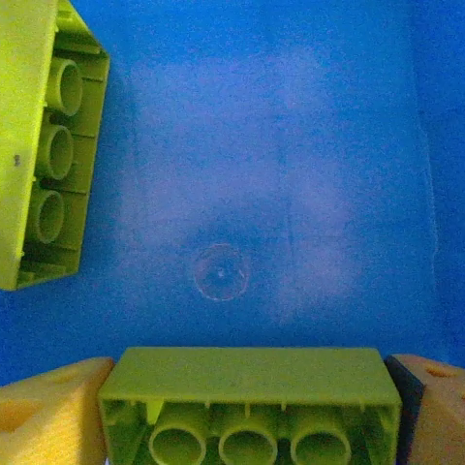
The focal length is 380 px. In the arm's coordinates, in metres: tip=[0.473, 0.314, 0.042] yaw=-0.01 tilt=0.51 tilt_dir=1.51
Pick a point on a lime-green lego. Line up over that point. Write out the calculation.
Lime-green lego: pixel (178, 406)
Going straight down, the gripper lands at: (250, 377)
Gap right in the picture: about -0.016 m
Gap up in the picture: about -0.003 m
Picture right, in the arm's axes = (cos(yaw), sin(yaw)) = (cos(-0.01), sin(-0.01)) = (1.000, -0.010)
Picture up, in the arm's axes = (-sin(yaw), cos(yaw)) = (0.010, 1.000)
Move = gap right * picture right + gap up * picture up = -0.016 * (1.000, -0.010) + (-0.003) * (0.010, 1.000) = (-0.016, -0.003) m
Target = tip + move = (0.473, 0.314) + (-0.016, -0.003) = (0.457, 0.311) m
Distance to move = sqrt((-0.016)^2 + (-0.003)^2) = 0.016 m
Already lined up (within 0.02 m)? 0.016 < 0.02, so yes
